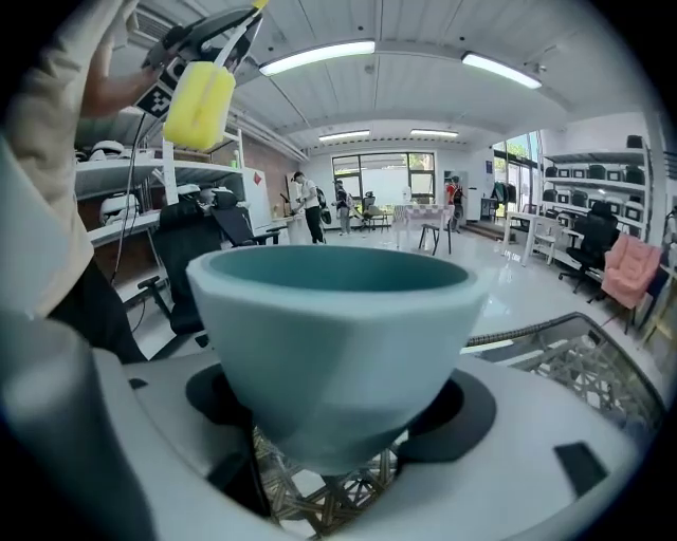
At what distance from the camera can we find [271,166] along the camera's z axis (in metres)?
3.264

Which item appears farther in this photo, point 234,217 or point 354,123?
point 354,123

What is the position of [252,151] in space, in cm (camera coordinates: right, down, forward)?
(-168.9, -231.1, 253.6)

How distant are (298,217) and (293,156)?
2311mm

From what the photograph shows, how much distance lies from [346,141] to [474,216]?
4.749 m

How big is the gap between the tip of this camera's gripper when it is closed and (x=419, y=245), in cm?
308.3

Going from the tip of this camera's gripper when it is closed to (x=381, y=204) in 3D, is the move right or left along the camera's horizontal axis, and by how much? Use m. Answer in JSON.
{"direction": "right", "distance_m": 1.471}

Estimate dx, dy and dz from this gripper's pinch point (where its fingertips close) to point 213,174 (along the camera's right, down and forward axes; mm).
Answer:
(-1412, -1116, 1290)

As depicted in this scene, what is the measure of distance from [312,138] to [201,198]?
3776 millimetres

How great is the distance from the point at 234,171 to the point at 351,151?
13.839 ft

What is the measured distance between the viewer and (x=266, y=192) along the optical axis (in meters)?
2.214

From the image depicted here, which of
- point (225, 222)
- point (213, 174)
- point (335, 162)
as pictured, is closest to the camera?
point (225, 222)

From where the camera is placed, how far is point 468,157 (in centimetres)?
362.6

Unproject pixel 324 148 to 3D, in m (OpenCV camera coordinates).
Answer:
(-0.421, -3.839, 4.424)

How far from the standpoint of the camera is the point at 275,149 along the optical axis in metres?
3.376

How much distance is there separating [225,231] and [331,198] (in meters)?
4.552

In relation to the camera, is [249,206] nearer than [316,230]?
Yes

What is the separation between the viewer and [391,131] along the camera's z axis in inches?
134.68

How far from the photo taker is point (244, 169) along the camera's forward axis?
5.513ft

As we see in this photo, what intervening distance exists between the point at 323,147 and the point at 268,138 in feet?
7.677

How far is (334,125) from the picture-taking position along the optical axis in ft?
9.169

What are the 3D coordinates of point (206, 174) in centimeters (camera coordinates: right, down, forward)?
(-144.5, -103.0, 132.3)

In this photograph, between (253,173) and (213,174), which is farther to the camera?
(253,173)

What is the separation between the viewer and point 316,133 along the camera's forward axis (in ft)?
11.171

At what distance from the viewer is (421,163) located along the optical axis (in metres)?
4.255

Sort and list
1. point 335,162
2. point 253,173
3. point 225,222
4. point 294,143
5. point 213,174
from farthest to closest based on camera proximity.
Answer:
1. point 335,162
2. point 294,143
3. point 253,173
4. point 213,174
5. point 225,222
